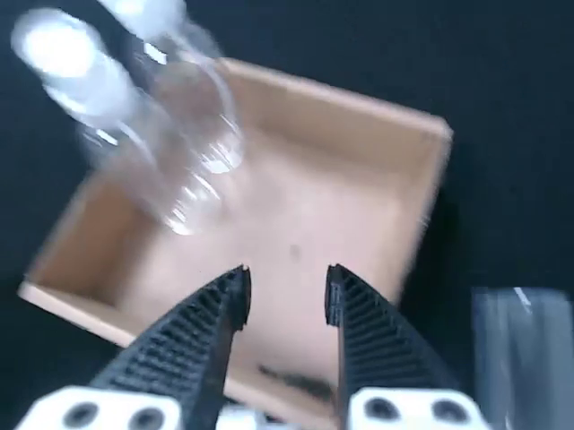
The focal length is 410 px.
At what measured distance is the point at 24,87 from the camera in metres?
0.287

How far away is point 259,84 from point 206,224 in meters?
0.086

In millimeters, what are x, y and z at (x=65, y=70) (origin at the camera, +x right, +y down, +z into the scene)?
(-71, -46, 134)

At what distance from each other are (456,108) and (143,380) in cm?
23.3

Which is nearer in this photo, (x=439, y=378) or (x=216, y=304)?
(x=439, y=378)

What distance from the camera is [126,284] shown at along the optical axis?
235 millimetres

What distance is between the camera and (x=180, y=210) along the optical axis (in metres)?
0.245

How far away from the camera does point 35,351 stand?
0.231 metres

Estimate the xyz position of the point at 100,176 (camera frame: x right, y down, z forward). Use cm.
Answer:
(-9.4, -1.7, 21.1)

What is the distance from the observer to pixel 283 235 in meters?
0.234

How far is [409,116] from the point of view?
19.1 cm

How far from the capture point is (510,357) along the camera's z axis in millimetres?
189

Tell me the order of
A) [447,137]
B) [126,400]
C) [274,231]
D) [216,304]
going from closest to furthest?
1. [126,400]
2. [216,304]
3. [447,137]
4. [274,231]

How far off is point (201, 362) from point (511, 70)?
0.842ft

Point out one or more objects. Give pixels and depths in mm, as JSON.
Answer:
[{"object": "box floor", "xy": [305, 206], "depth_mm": 238}]

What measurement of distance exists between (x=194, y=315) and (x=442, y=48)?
0.240 m

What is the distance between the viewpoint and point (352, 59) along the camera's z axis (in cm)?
26.5

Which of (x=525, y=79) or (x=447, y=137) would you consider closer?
(x=447, y=137)
